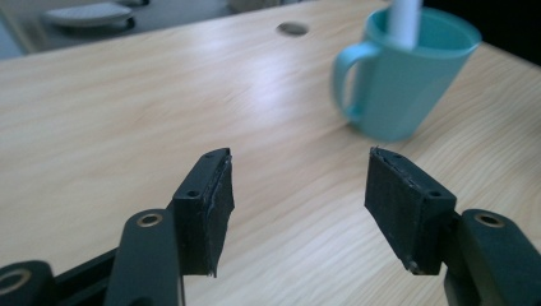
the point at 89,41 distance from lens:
151.4 cm
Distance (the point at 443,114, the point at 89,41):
178.8 cm
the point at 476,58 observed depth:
40.7 cm
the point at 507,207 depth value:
23.1 cm
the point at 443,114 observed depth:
31.1 cm
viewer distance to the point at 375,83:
23.0 cm
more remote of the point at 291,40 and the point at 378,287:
the point at 291,40
